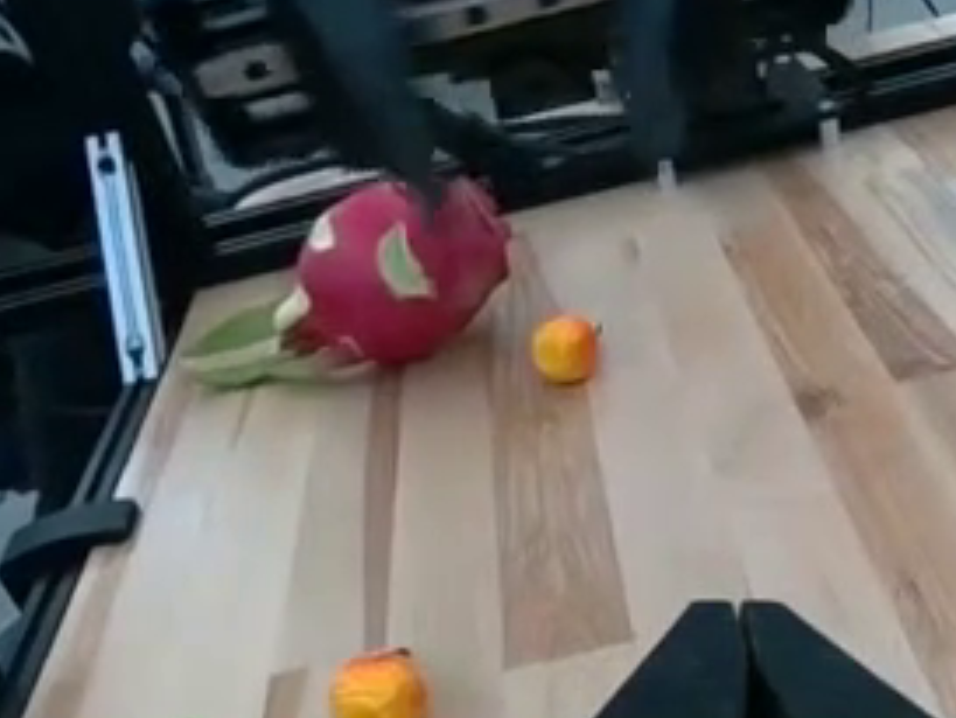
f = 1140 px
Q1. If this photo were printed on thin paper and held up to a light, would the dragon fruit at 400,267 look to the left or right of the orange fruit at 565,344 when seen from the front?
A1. left

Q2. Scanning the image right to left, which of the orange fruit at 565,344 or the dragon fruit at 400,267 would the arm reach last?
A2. the dragon fruit

